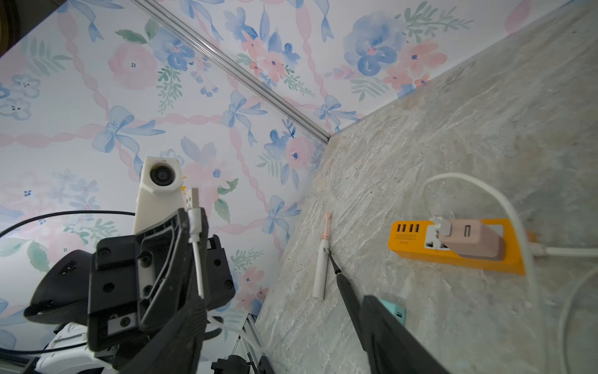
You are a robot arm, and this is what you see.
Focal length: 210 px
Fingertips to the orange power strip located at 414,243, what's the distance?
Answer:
0.297 m
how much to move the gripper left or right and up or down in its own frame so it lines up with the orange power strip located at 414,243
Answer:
right 0.193 m; down 0.125 m
